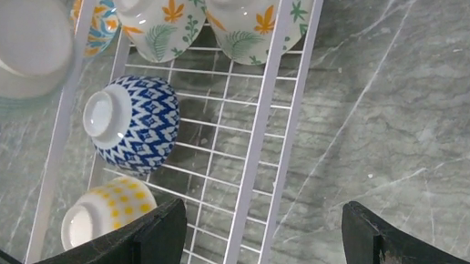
<question>In which lateral direction, left or right, does the blue-and-white bowl at [131, 117] sit relative to the gripper?</question>
<answer>left</answer>
<question>If we only count the gripper's forward direction, how far is the yellow-dotted bowl at [111, 206] from the fingertips?</question>
<answer>115 mm</answer>
<question>hmm, the yellow-dotted bowl at [111, 206]... left of my hand or right?</question>
<answer>left</answer>
<question>depth from camera for the blue-and-white bowl at [131, 117]</question>
<answer>358 mm</answer>
